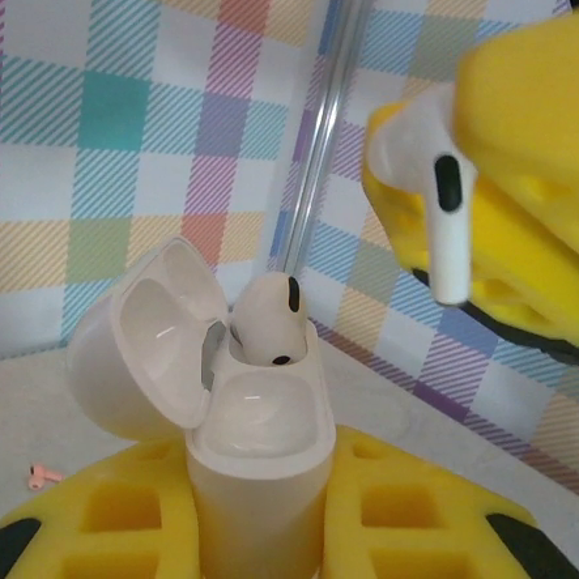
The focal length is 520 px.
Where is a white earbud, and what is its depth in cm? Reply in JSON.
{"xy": [268, 311], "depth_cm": 9.5}
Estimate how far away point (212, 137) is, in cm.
73.9
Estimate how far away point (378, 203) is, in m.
0.088
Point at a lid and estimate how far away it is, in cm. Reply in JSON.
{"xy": [157, 373], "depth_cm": 7.1}
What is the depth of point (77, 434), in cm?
51.9
